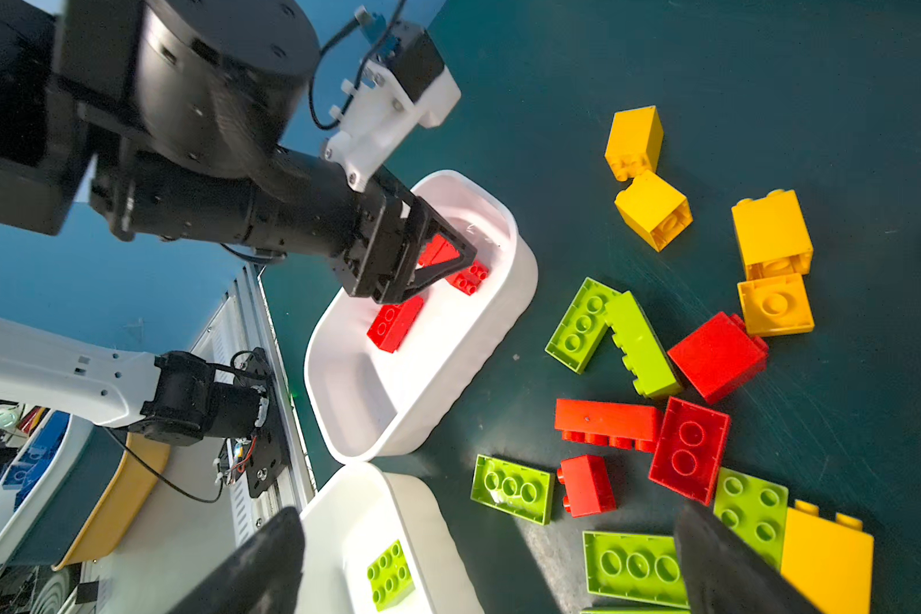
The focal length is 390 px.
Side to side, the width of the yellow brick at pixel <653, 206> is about 0.048 m.
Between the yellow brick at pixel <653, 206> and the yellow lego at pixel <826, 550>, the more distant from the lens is the yellow brick.
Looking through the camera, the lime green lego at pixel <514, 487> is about 0.292 m away.
